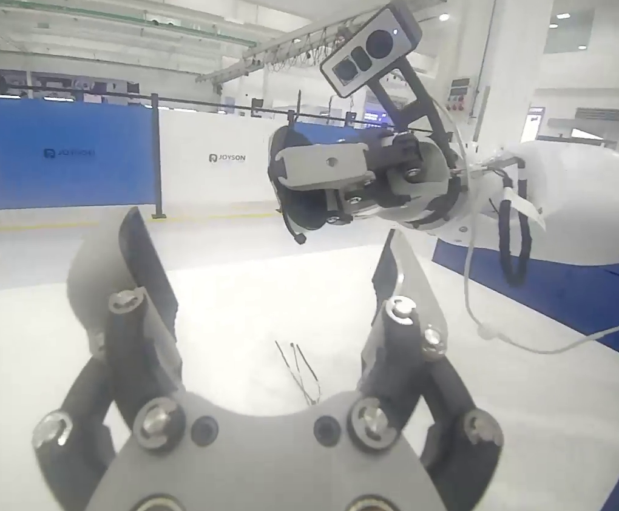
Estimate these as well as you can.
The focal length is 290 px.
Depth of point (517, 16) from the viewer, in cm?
Point (517, 16) is at a depth of 375.3 centimetres.
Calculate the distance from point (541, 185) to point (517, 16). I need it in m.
The straight-line distance between point (541, 185) and point (517, 16) is 5.476 metres.
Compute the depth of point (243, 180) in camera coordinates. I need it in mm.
Point (243, 180) is at a depth of 3176 millimetres.
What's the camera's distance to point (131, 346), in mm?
Seen from the camera, point (131, 346) lies at a depth of 70 millimetres.
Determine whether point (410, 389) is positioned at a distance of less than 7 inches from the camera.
yep
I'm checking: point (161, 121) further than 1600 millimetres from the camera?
yep
